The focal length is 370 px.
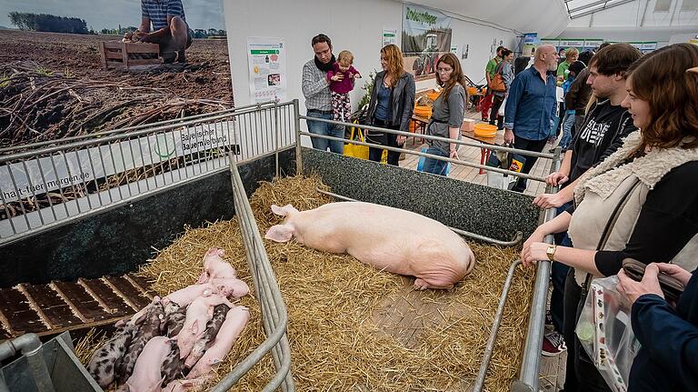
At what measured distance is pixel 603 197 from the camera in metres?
1.43

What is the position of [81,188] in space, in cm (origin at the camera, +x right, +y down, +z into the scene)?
(-208, -6, 290)

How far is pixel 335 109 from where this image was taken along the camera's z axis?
4535 mm

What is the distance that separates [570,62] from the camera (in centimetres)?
661

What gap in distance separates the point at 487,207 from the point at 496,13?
11.7 metres

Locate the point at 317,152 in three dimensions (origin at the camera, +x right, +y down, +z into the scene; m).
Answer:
(-0.32, -0.45, 3.84)

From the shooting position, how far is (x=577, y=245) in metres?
1.60

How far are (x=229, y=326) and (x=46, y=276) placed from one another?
3.87ft

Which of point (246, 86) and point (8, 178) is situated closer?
point (8, 178)

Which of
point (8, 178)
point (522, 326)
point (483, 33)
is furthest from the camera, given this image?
point (483, 33)

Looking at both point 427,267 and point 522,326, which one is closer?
point 522,326

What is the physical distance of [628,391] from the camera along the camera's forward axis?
1.08 meters

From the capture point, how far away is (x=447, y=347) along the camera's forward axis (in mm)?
2076

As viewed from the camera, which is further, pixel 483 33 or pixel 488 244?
pixel 483 33

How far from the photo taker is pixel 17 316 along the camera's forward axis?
1.90 metres

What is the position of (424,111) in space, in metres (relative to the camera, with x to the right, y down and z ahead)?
(1.37, -1.53, 6.74)

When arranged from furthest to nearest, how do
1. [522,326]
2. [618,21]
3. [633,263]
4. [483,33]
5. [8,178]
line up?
[618,21], [483,33], [8,178], [522,326], [633,263]

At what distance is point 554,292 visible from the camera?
2309 mm

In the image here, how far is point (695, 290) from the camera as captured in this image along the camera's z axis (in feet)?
3.04

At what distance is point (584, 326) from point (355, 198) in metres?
2.49

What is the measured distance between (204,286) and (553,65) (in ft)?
12.9

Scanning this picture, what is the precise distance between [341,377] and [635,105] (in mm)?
1730

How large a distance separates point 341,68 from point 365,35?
114 inches
